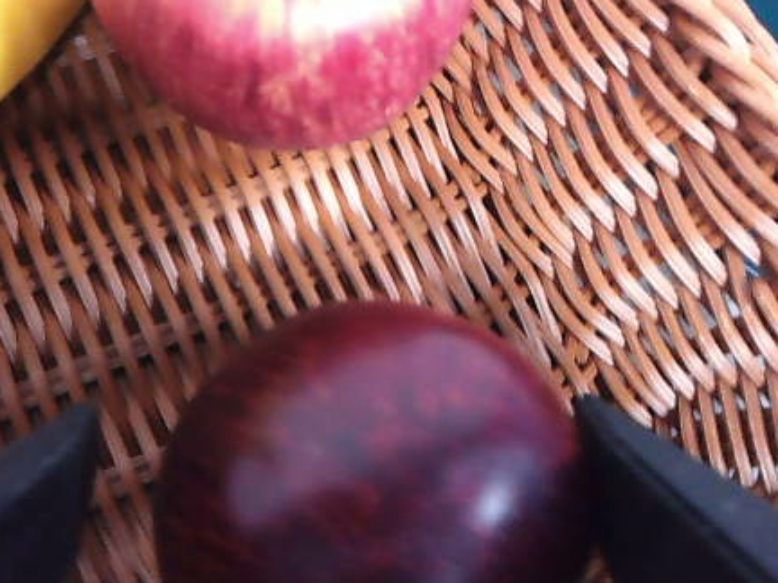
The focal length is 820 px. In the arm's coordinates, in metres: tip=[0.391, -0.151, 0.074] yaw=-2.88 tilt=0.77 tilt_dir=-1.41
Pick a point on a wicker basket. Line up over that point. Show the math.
Wicker basket: at (687, 207)
Where the gripper would land: (346, 422)
Gap right in the image ≈ 0.062 m
Gap up in the image ≈ 0.039 m
Image right, in the arm's axes = (cos(yaw), sin(yaw)) = (cos(-2.88), sin(-2.88)) = (-0.966, -0.259)
Image up, in the arm's axes = (-sin(yaw), cos(yaw)) = (0.259, -0.966)
Move = gap right × image right + gap up × image up = 0.062 × (-0.966, -0.259) + 0.039 × (0.259, -0.966) = (-0.050, -0.054) m
New position = tip + move = (0.391, -0.151) + (-0.050, -0.054) = (0.341, -0.205) m
Distance to move = √((-0.050)² + (-0.054)²) = 0.074 m
Lined up before the move (within 0.02 m)? 0.074 ≥ 0.02, so no
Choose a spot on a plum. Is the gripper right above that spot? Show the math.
Plum: at (371, 497)
Where the gripper would land: (346, 422)
Gap right in the image ≈ 0.002 m
Gap up in the image ≈ -0.013 m
Image right, in the arm's axes = (cos(yaw), sin(yaw)) = (cos(-2.88), sin(-2.88)) = (-0.966, -0.259)
Image up, in the arm's axes = (-sin(yaw), cos(yaw)) = (0.259, -0.966)
Move = gap right × image right + gap up × image up = 0.002 × (-0.966, -0.259) + (-0.013) × (0.259, -0.966) = (-0.005, 0.012) m
New position = tip + move = (0.391, -0.151) + (-0.005, 0.012) = (0.386, -0.139) m
Distance to move = √((-0.005)² + 0.012²) = 0.013 m
Lined up (within 0.02 m)? 0.013 < 0.02, so yes
